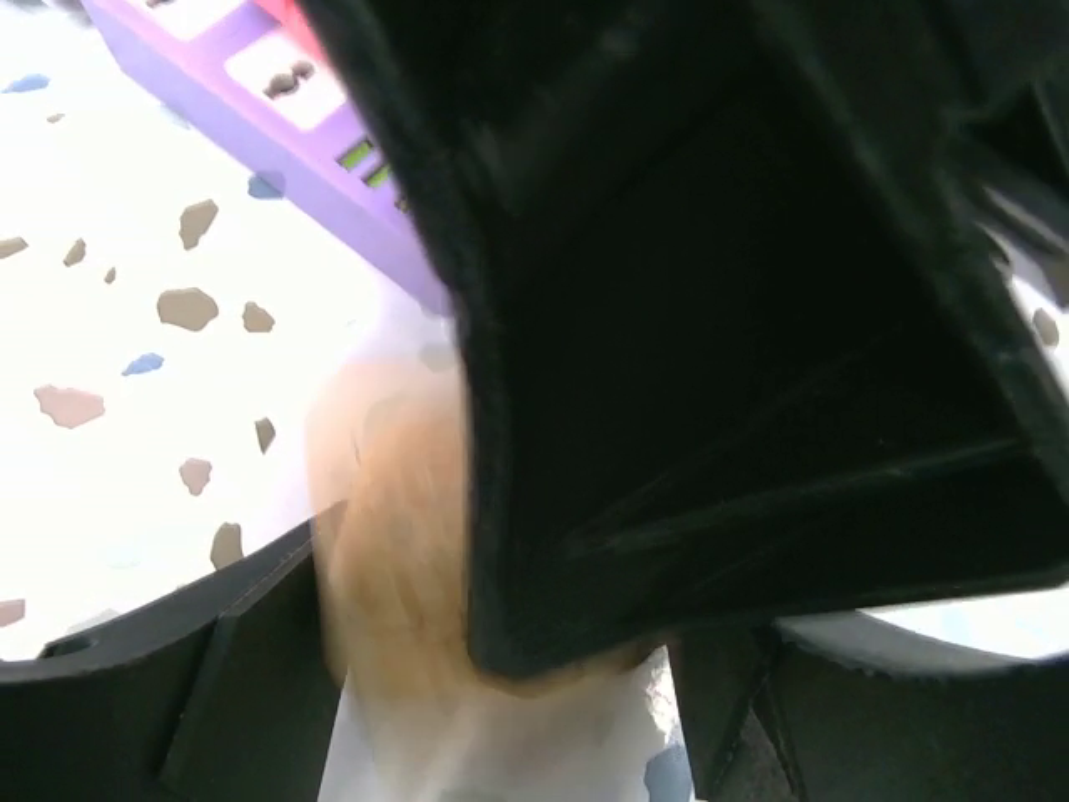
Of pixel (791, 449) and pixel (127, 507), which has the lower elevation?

pixel (127, 507)

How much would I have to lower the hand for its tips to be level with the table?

around 3.0cm

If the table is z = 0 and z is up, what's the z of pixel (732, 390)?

around 12.6cm

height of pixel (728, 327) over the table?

around 13.3cm

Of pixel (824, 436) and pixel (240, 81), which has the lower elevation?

pixel (240, 81)

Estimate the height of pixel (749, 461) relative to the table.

around 12.1cm

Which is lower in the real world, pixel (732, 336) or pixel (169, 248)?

pixel (169, 248)

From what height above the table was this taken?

around 17.8cm

